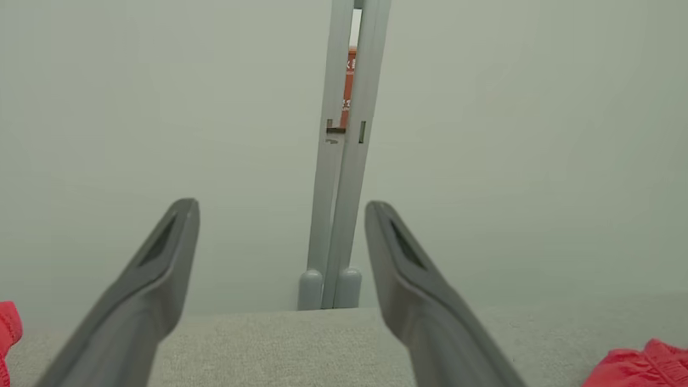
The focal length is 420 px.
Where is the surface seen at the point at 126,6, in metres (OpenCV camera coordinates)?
(-0.272, -0.239, 0.483)

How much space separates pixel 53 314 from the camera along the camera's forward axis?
589 millimetres

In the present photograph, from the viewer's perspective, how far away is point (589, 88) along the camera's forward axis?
0.721m

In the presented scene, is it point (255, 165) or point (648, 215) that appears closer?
point (255, 165)

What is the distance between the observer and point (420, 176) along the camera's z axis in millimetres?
695

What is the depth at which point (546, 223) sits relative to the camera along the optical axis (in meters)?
0.798

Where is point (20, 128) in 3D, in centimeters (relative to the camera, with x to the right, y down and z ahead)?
(-43.3, -8.9, 48.9)

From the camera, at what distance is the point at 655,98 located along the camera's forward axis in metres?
0.763

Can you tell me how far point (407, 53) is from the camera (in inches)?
24.26

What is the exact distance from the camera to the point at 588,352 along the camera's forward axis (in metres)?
0.410

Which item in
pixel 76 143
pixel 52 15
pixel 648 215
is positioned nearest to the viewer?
pixel 52 15

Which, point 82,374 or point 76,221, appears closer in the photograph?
point 82,374

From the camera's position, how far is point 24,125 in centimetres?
48.9

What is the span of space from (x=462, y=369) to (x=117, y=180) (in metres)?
0.595

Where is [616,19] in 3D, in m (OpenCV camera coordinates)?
(0.407, -0.263, 0.691)

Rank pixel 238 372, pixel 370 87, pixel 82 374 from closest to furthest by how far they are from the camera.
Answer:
pixel 82 374 < pixel 238 372 < pixel 370 87

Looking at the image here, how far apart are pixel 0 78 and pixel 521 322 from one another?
2.217 feet

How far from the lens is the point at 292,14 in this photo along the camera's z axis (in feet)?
1.804

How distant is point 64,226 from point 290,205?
1.123 ft

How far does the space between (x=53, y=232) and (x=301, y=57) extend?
0.445 m

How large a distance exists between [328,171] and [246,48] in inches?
8.60

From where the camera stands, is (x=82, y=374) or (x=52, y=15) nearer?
(x=82, y=374)

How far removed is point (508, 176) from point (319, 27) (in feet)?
1.306
